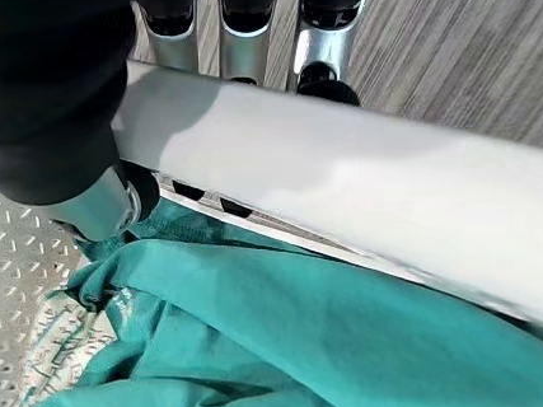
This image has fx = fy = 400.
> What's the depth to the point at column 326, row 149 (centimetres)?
8.2 centimetres.
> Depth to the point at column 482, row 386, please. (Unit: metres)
0.103 metres.
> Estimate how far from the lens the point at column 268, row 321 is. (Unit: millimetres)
117 millimetres.
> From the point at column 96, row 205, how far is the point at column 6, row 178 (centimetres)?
2.3 centimetres.
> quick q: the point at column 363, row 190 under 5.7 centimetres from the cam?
No.
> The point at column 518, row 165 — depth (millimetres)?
75 millimetres.
